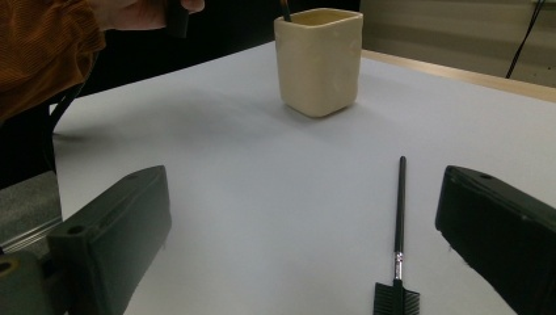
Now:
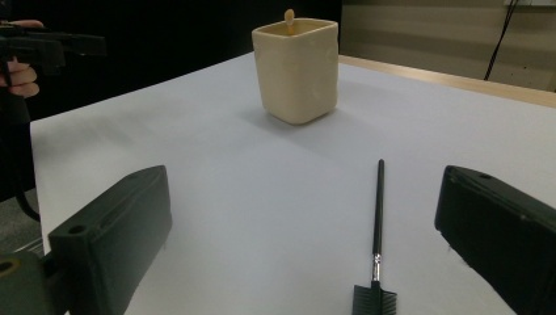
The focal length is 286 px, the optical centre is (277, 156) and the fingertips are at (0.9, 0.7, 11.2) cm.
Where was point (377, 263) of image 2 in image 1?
[399, 261]
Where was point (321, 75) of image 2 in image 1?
[343, 68]
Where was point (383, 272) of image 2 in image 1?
[405, 271]
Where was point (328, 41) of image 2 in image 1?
[352, 32]
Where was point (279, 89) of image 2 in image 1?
[300, 81]
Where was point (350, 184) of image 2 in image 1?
[370, 180]
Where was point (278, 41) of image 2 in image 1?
[301, 31]
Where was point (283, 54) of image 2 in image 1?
[306, 45]
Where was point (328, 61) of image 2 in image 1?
[351, 53]
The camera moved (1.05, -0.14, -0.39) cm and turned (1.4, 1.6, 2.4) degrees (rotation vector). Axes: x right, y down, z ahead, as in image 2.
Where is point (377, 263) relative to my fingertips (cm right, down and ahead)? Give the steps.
Same point in image 1: (399, 261)
Lens distortion: small
Without the rotation = (399, 261) rotated by (-1.4, -1.6, -2.4) degrees = (395, 263)
Parallax in x = 395 − 377 = 18 px
Pixels from centre = 395 − 277 = 118 px
Depth = (focal length × move right − pixels from centre × move ahead) ÷ parallax = (286 × 1.05 − 118 × (-0.39)) ÷ 18 = (300.3 − (-46.02)) ÷ 18 = 346.32 ÷ 18 = 19.2 cm
Right of the camera = (x − centre x) × depth ÷ focal length = (377 − 277) × 19.2 ÷ 286 = 6.7 cm
Down from the camera = (y − centre y) × depth ÷ focal length = (263 − 156) × 19.2 ÷ 286 = 7.2 cm
From the fingertips = (right, down, depth) − fingertips = (6.7, 7.2, 19.2) − (0.9, 0.7, 11.2) = (5.8, 6.5, 8.0) cm
Would closing now pinch that exact spot? no
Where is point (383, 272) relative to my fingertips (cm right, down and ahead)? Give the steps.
Same point in image 1: (405, 271)
Lens distortion: small
Without the rotation = (405, 271) rotated by (-1.4, -1.6, -2.4) degrees = (402, 272)
Parallax in x = 402 − 383 = 19 px
Pixels from centre = 402 − 277 = 125 px
Depth = (focal length × move right − pixels from centre × move ahead) ÷ parallax = (286 × 1.05 − 125 × (-0.39)) ÷ 19 = (300.3 − (-48.75)) ÷ 19 = 349.05 ÷ 19 = 18.4 cm
Right of the camera = (x − centre x) × depth ÷ focal length = (383 − 277) × 18.4 ÷ 286 = 6.8 cm
Down from the camera = (y − centre y) × depth ÷ focal length = (272 − 156) × 18.4 ÷ 286 = 7.5 cm
From the fingertips = (right, down, depth) − fingertips = (6.8, 7.5, 18.4) − (0.9, 0.7, 11.2) = (5.9, 6.8, 7.2) cm
Would closing now pinch that exact spot? no
